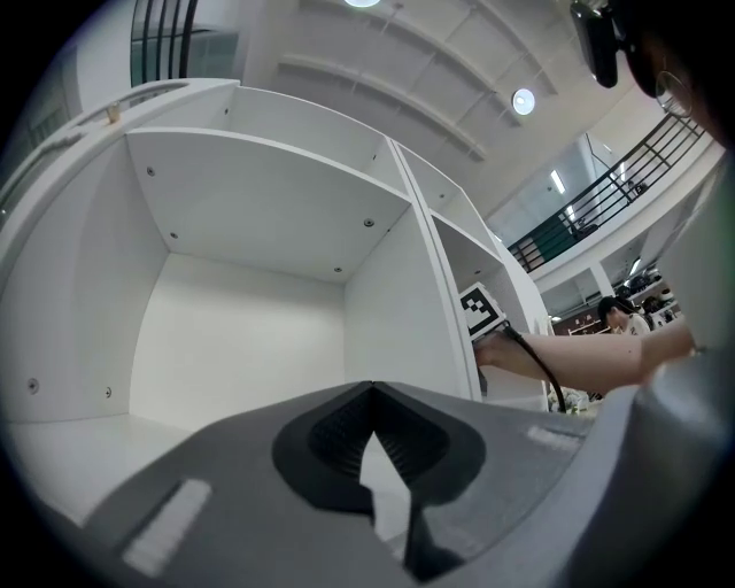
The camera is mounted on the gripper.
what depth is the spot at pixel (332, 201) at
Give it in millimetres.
199 mm.
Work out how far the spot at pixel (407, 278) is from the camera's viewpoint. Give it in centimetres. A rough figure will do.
20 cm.
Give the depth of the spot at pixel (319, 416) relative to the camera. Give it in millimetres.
61 mm.
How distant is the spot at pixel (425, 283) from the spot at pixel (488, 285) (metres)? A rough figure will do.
0.30 m.
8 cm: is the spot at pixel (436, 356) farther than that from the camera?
Yes.
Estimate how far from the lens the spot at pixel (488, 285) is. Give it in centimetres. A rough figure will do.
37 cm.
